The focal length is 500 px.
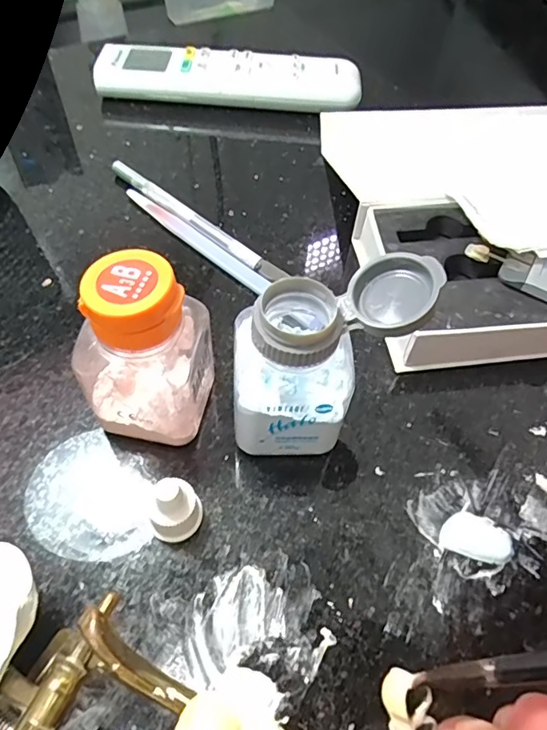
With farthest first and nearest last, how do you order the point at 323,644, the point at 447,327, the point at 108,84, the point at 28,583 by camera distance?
the point at 108,84 > the point at 447,327 > the point at 323,644 > the point at 28,583

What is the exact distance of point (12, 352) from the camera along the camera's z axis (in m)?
0.226

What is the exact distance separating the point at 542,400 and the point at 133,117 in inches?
11.99

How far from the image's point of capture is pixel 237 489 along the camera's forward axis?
0.195 meters

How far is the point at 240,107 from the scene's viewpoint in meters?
0.346

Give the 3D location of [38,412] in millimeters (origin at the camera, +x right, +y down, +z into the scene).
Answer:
(-98, 20, 210)

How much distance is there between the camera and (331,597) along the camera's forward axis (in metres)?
0.175

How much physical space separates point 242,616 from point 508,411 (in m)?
0.141

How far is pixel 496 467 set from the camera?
0.676 feet

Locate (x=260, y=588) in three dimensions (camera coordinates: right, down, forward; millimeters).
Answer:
(-5, 78, 176)

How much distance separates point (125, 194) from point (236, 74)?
12.1cm

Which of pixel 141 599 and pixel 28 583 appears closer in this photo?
pixel 28 583

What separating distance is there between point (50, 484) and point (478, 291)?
0.199m

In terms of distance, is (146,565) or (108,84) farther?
(108,84)

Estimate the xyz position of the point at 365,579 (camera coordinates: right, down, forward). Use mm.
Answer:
(33, 76, 179)

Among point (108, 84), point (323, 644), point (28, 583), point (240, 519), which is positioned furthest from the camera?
point (108, 84)

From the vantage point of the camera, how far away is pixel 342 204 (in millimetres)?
296

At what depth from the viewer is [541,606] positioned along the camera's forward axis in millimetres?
177

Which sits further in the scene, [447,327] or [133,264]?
[447,327]

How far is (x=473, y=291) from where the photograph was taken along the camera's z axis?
9.05 inches

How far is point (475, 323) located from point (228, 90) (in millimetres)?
232

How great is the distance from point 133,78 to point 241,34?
23.9 cm

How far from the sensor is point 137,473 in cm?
19.6
